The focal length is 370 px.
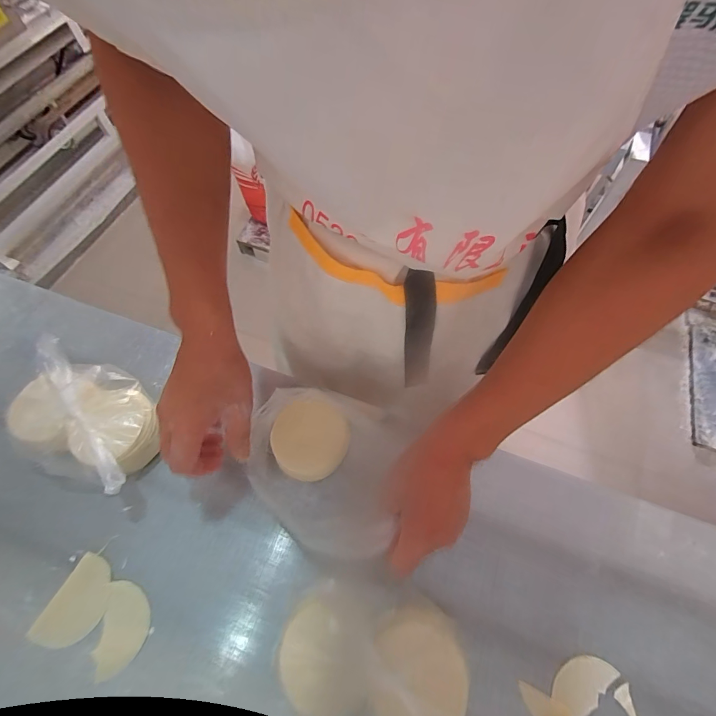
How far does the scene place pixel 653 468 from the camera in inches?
49.47

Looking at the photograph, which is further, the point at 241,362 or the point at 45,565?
the point at 45,565

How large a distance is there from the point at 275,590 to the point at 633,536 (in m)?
0.410

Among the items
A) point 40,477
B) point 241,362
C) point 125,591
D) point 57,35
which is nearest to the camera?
point 241,362

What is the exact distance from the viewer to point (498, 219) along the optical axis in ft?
0.729

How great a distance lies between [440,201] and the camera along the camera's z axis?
22.1cm

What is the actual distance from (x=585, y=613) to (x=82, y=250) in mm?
2339

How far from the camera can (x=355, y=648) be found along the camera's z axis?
335 mm

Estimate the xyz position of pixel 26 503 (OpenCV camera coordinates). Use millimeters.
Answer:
(-395, 174, 439)

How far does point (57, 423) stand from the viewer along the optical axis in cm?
42.2

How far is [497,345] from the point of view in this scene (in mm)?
471

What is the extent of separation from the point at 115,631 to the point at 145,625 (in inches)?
1.11

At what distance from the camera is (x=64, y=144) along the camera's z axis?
1.884m

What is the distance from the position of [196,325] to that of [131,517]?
0.276 meters

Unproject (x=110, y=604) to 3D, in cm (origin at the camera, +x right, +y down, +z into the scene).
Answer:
(-26.2, 26.2, 39.1)

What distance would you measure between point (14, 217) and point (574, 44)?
241.8 centimetres

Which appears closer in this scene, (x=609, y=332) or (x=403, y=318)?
(x=609, y=332)

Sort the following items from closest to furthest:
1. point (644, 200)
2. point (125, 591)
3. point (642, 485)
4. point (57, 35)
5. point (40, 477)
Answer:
point (644, 200), point (125, 591), point (40, 477), point (642, 485), point (57, 35)

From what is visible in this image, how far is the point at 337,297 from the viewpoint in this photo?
0.411m

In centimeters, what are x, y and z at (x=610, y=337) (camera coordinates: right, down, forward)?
(19.3, -1.6, 28.2)

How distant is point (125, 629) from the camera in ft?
1.252

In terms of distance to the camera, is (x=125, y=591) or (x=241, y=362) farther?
(x=125, y=591)

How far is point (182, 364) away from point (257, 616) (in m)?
0.276
